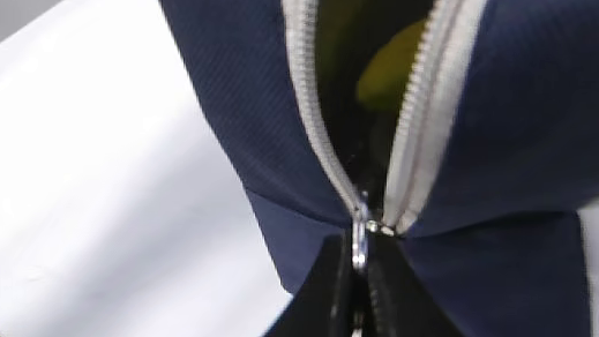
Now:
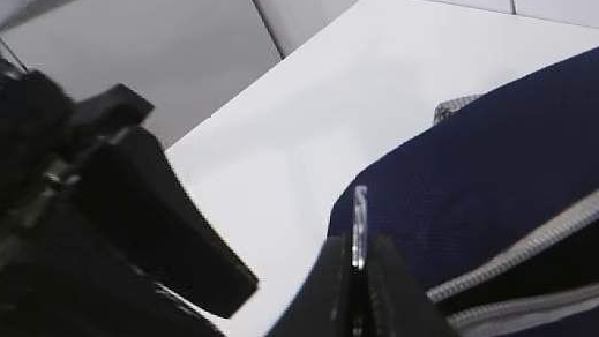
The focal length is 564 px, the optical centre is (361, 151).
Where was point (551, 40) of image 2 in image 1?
out of view
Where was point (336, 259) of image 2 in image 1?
on the gripper
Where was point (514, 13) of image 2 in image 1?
out of view
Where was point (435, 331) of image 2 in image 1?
on the gripper
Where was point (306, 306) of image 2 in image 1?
on the gripper
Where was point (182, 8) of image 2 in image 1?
out of view
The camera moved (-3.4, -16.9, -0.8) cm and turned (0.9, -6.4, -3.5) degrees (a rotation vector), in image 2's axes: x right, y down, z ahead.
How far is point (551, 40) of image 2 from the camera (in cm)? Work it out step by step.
Same point in image 1: out of view, so can't triangulate
Estimated depth: about 62.1 cm
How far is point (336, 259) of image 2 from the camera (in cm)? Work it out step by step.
Same point in image 1: it moves with the camera, so can't triangulate
Estimated depth: about 10.3 cm
